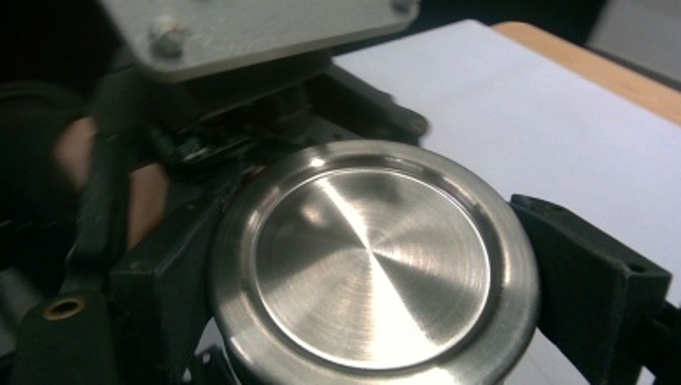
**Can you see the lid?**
yes

